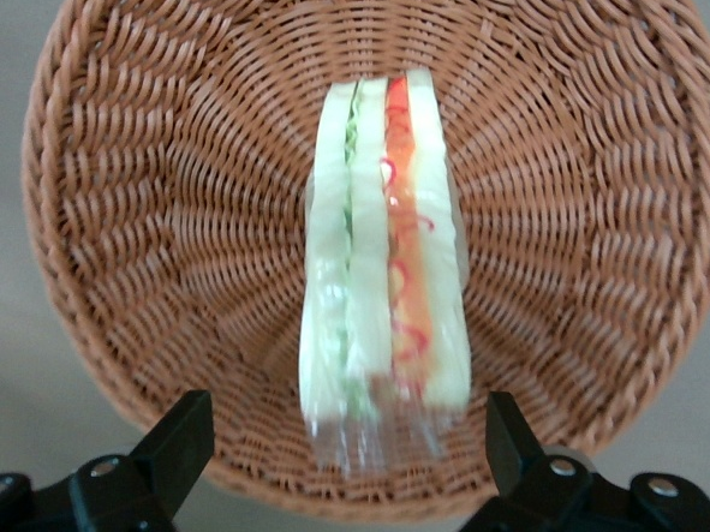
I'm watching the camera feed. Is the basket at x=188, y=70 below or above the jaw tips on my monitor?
The basket at x=188, y=70 appears above the jaw tips in the image.

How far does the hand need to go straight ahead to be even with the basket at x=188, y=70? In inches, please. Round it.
Approx. 3 in.

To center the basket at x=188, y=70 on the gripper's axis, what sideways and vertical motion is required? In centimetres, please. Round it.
Move the gripper 8 cm left and 13 cm up.

